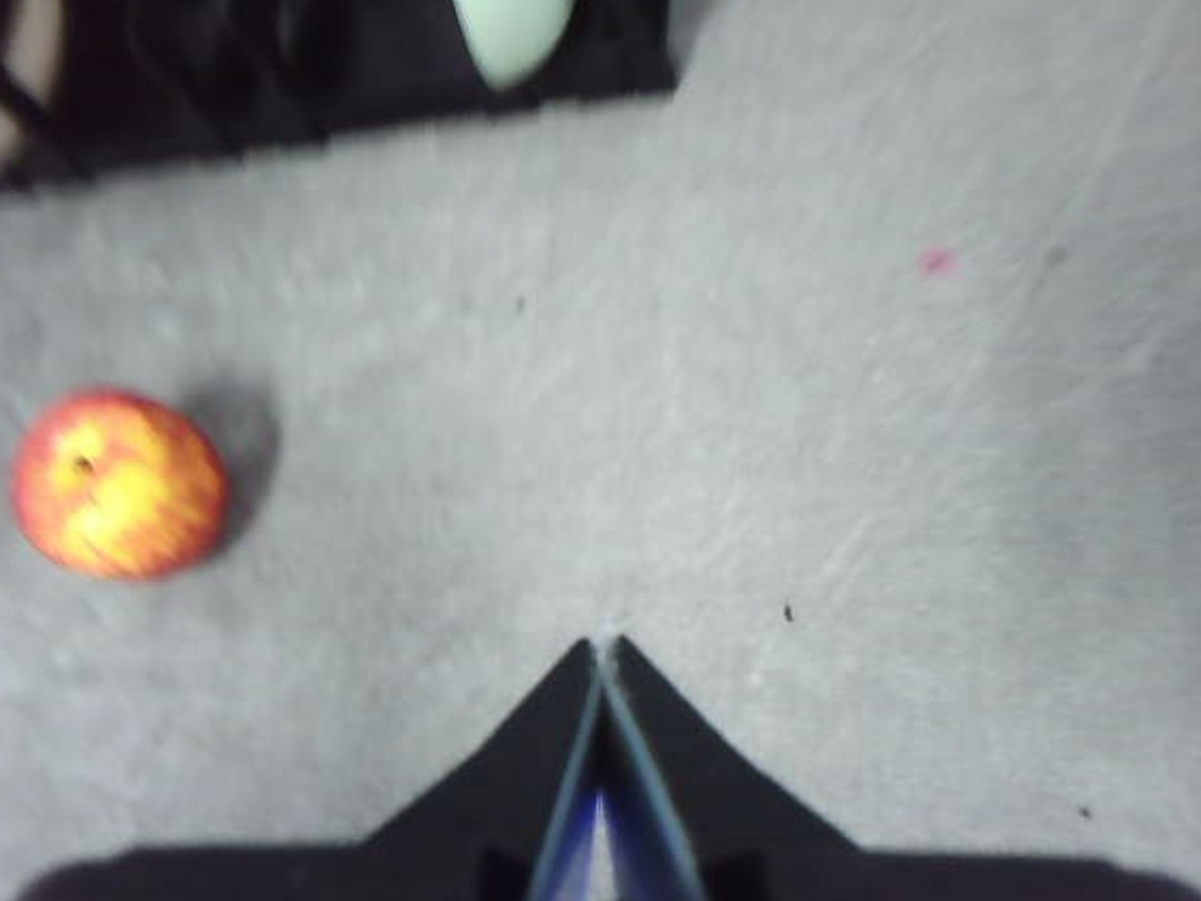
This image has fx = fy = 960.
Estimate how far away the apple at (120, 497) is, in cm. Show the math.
Real size ≈ 7.2 cm
Edges: (120, 390), (120, 578)
Apparent size = 578 - 390 = 188 px
Distance = focal length * real size / apparent size = 960 * 7.2 / 188 = 36.8 cm
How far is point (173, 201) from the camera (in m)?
0.47
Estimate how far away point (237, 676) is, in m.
0.39
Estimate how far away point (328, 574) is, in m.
0.39
